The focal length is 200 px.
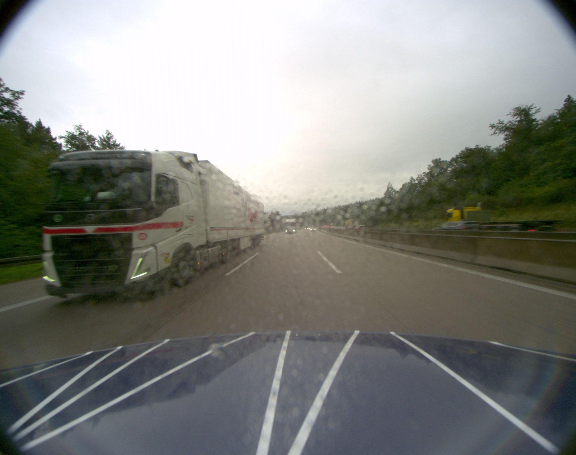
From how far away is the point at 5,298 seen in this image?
5452 mm

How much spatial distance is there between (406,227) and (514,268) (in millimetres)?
53182

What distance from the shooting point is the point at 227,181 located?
944cm

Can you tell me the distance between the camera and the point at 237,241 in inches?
450

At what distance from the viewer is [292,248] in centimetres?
1595

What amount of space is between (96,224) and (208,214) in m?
3.19

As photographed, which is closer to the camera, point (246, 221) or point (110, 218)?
point (110, 218)

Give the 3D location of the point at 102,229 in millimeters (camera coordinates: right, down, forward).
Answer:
(-3933, 2, 4260)

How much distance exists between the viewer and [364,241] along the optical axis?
1929cm

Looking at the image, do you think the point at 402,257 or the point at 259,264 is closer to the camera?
the point at 259,264

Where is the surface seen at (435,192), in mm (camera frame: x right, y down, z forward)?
(48107, -12124, 66438)

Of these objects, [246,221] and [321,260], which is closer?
[321,260]

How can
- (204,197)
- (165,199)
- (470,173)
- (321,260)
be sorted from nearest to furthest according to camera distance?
(165,199) → (204,197) → (321,260) → (470,173)

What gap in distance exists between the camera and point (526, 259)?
227 inches

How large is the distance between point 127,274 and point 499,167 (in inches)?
3524

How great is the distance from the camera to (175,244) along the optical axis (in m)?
5.18

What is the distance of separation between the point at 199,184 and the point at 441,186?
78.4 m

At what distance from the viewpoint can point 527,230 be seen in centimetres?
1612

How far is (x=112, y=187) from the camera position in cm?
592

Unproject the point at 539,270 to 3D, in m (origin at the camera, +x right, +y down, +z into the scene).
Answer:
(6.78, 1.10, 5.47)

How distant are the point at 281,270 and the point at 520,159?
72.9 m

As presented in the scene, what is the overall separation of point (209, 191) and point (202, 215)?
981 millimetres

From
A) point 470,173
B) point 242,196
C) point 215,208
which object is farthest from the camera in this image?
point 470,173
